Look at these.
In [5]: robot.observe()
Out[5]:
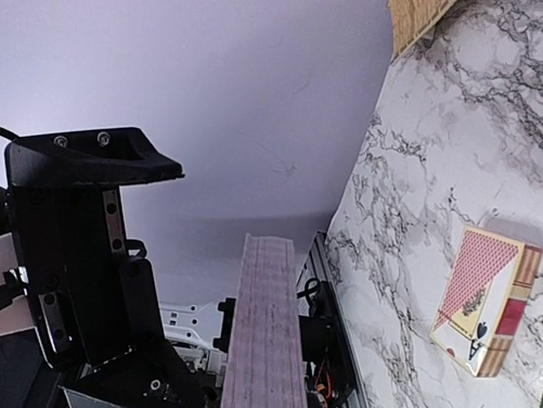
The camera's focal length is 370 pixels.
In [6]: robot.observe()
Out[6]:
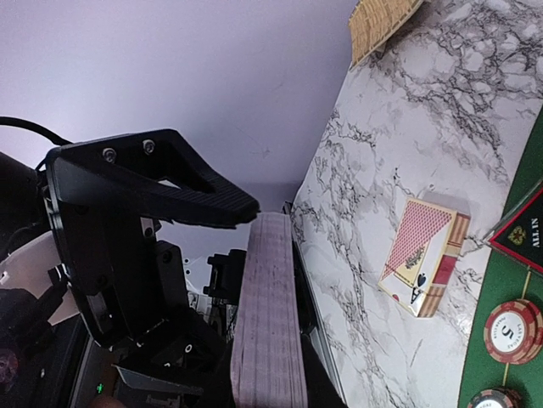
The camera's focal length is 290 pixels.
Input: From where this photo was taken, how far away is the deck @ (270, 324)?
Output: 67 mm
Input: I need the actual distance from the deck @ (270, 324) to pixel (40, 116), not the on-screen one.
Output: 691 mm
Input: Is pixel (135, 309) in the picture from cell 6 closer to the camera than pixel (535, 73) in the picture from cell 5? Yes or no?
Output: yes
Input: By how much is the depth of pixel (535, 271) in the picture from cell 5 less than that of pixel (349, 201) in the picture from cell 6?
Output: 201 mm
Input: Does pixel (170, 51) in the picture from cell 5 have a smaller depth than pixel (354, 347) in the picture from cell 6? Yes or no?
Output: no
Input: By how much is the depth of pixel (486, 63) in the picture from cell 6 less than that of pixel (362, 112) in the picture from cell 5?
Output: 375 mm
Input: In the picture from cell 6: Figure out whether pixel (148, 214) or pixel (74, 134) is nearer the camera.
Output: pixel (148, 214)
